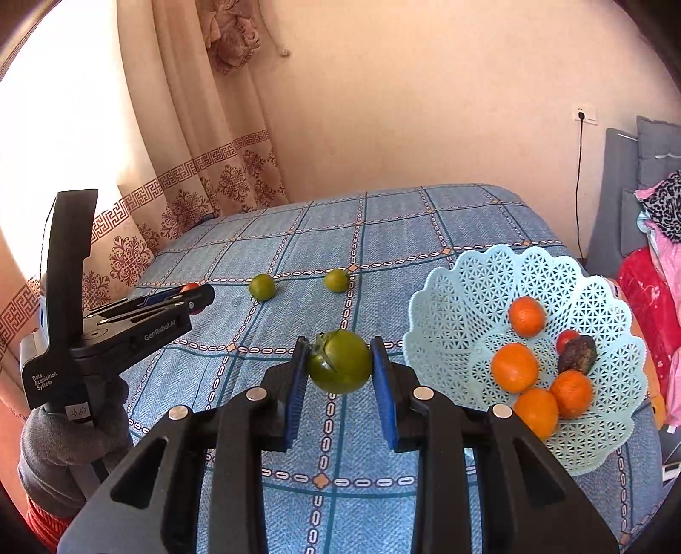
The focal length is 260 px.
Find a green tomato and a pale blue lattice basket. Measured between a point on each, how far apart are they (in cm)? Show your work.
Green tomato: at (340, 362), depth ≈ 10.4 cm
Pale blue lattice basket: at (476, 281), depth ≈ 22.9 cm
Offset across the image ≈ 13.8 cm
Depth offset = 22.9 - 10.4 = 12.5 cm
Total distance = √(offset across the image² + depth offset²) = √(13.8² + 12.5²) = 18.6 cm
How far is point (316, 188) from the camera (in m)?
1.222
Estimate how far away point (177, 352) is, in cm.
28.1
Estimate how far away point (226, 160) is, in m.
0.780
